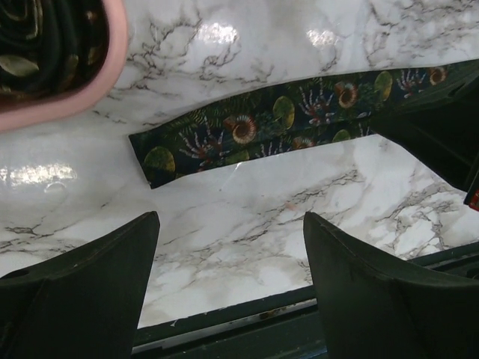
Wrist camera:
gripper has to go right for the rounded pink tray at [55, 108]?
no
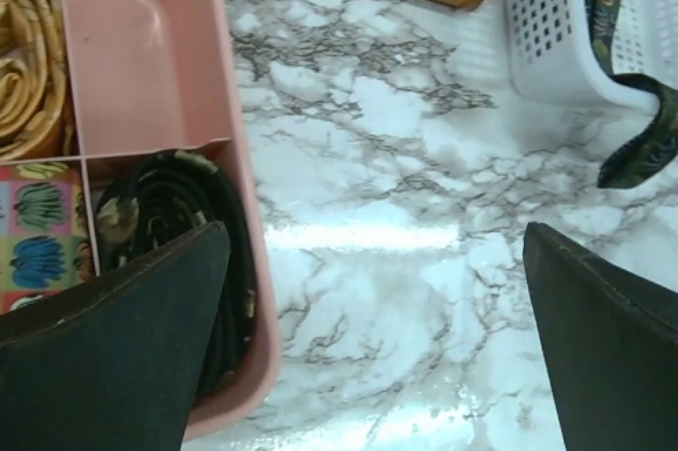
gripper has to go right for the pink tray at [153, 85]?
no
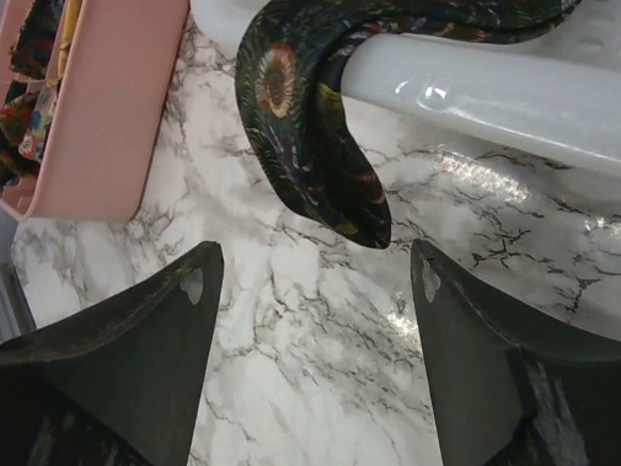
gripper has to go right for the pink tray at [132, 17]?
no
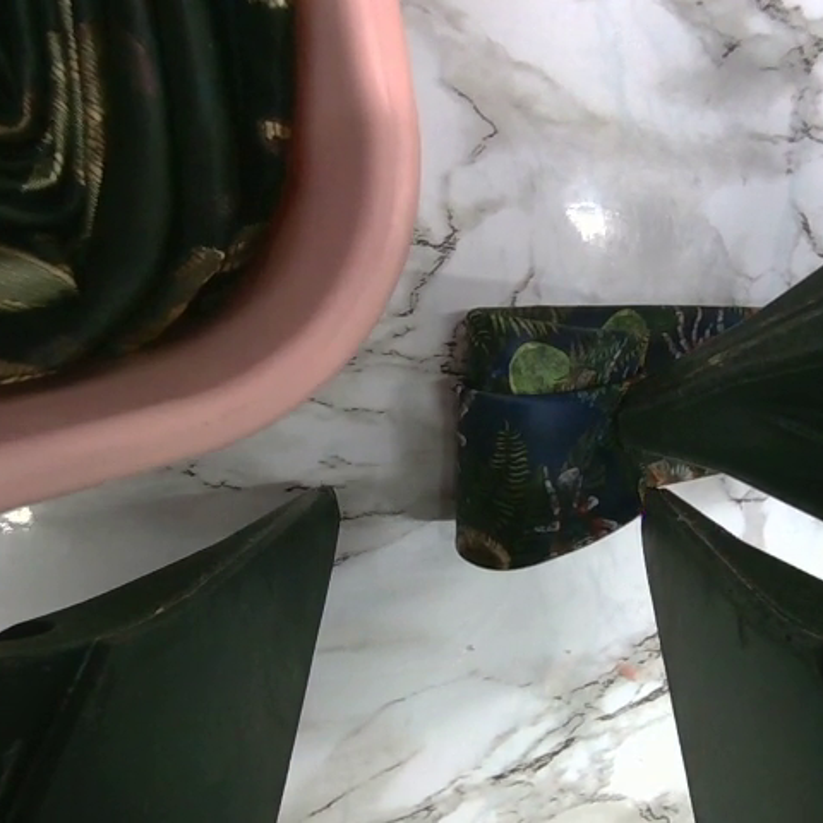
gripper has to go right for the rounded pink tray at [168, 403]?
no
